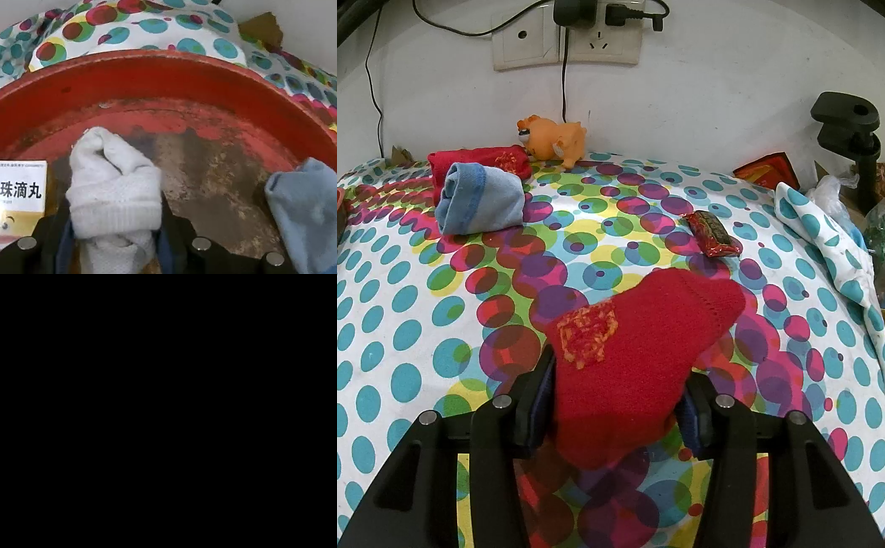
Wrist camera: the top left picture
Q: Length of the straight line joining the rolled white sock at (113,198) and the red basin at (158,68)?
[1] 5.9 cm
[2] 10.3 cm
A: [2] 10.3 cm
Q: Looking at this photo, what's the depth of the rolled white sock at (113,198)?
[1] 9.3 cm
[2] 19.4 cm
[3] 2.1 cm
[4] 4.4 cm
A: [1] 9.3 cm
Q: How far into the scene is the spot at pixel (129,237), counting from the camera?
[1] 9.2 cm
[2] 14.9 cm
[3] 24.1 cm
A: [1] 9.2 cm
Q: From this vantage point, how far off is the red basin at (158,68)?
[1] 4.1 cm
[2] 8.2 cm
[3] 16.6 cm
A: [3] 16.6 cm
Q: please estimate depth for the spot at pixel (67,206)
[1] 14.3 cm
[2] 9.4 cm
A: [2] 9.4 cm
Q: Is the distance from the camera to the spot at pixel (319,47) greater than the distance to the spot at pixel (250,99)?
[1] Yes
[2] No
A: [1] Yes
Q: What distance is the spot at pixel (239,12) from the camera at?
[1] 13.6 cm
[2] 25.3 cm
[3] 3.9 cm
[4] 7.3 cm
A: [2] 25.3 cm
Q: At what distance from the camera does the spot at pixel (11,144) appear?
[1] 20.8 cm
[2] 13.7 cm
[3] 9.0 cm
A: [2] 13.7 cm
